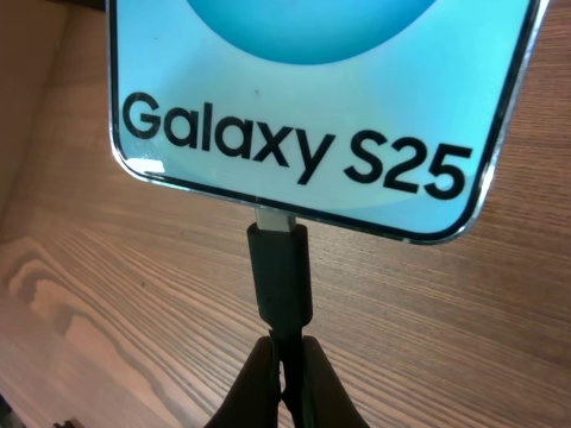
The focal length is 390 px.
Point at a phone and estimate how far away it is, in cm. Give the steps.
Location: (314, 108)
Endpoints: (111, 121), (508, 121)
Size in pixels = 508 - 111 = 397 px
Real size ≈ 7.0 cm
Distance = focal length · real size / size in pixels = 390 · 7.0 / 397 = 6.9 cm
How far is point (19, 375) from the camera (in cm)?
58.4
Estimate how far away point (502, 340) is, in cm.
24.7
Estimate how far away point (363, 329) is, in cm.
29.9
